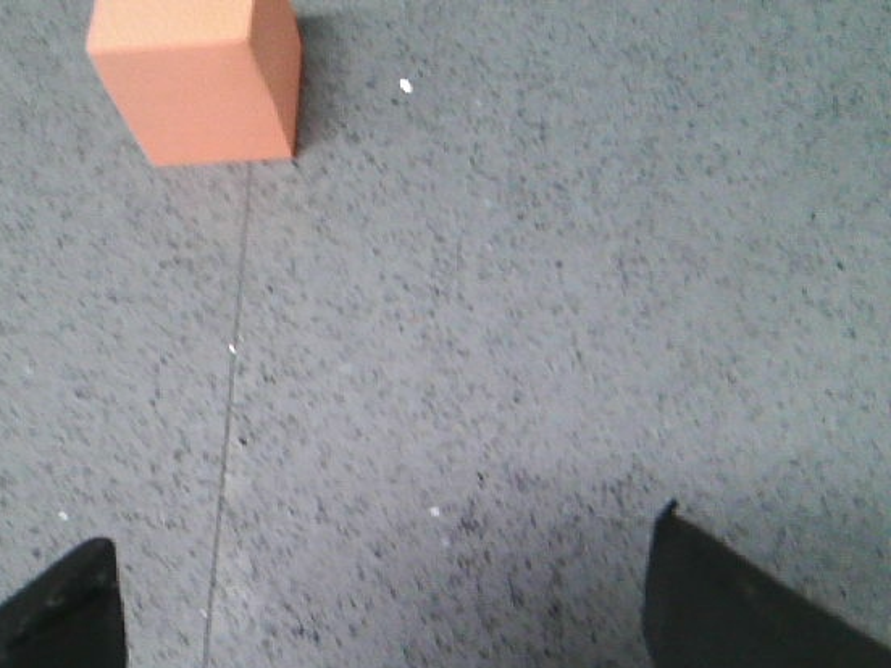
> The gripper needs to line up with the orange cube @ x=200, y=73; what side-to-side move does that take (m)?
left: 0.065 meters
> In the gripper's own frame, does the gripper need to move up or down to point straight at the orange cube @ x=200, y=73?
up
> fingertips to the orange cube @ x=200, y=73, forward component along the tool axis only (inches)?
around 8.1 inches
